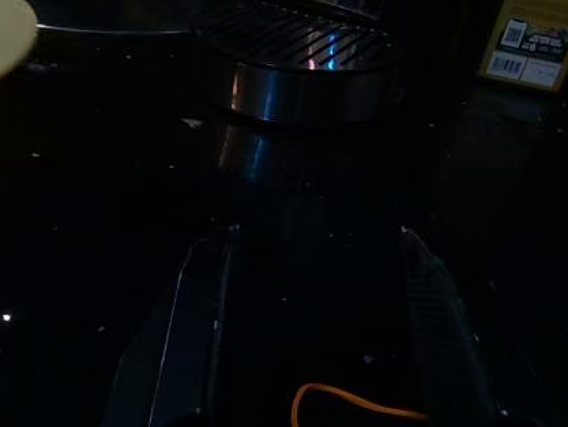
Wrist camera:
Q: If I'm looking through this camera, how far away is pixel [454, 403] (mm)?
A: Around 80 millimeters.
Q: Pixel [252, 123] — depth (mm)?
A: Around 296 millimeters.
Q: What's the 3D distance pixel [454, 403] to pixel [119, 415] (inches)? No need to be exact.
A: Around 2 inches.
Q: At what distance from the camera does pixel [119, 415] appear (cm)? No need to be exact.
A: Around 7 centimeters.
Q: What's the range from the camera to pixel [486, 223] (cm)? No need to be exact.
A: Around 25 centimeters.
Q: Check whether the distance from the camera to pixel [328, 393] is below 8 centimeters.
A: No.
